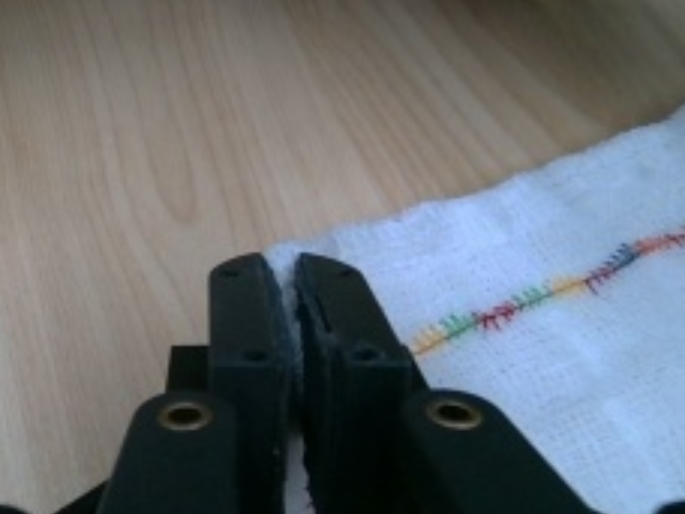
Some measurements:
Do you think the spot at pixel (322, 46) or the spot at pixel (632, 82) is closer to the camera?
[A] the spot at pixel (632, 82)
[B] the spot at pixel (322, 46)
Answer: B
Is the distance from the camera to the spot at pixel (100, 28) smaller than the distance from the camera to the spot at pixel (202, 305)?
[A] No
[B] Yes
Answer: A
If I'm looking through this camera, how far away is the spot at pixel (611, 214)?
[A] 3 inches
[B] 7 inches
[C] 1 inch
[D] 2 inches
Answer: B
